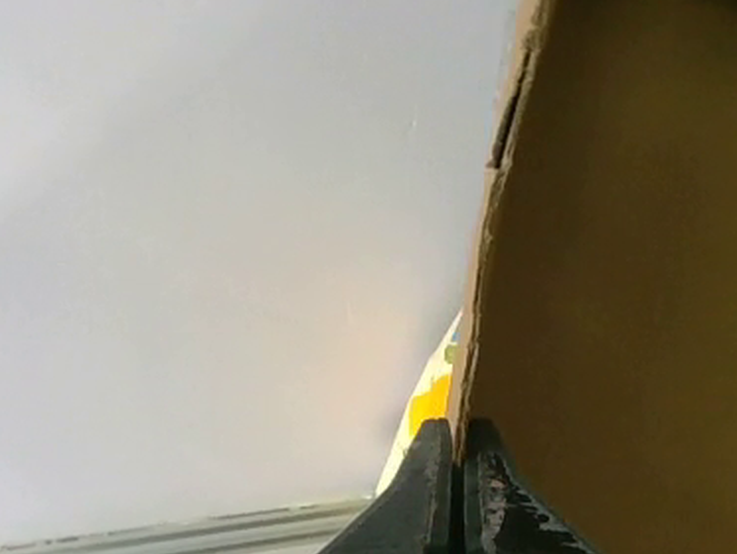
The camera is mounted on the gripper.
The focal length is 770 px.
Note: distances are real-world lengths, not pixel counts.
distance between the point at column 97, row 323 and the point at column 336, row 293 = 0.201 metres
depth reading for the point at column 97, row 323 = 0.673 metres
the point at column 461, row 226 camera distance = 0.695 metres
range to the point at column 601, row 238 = 0.178 metres
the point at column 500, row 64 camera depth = 0.622 metres
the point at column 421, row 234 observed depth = 0.690 metres
